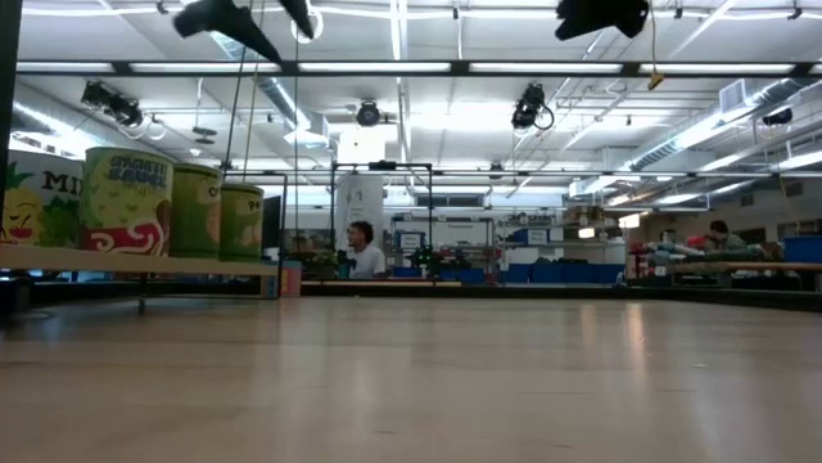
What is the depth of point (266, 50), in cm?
46.0
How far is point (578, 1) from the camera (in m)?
0.357
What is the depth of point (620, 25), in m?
0.450
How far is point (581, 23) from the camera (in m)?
0.394
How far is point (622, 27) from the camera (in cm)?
44.9
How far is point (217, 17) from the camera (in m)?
0.430
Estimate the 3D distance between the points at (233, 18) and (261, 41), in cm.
3.4
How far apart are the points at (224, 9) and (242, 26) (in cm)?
2.3
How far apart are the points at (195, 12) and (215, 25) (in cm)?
2.1
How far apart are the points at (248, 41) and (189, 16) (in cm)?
6.0
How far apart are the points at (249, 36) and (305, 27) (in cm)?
6.2
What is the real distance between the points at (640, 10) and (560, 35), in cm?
10.5
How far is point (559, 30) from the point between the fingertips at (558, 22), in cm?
1.6
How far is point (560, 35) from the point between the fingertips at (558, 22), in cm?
1.7
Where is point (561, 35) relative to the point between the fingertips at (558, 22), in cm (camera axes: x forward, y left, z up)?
1.4, -0.8, -0.5
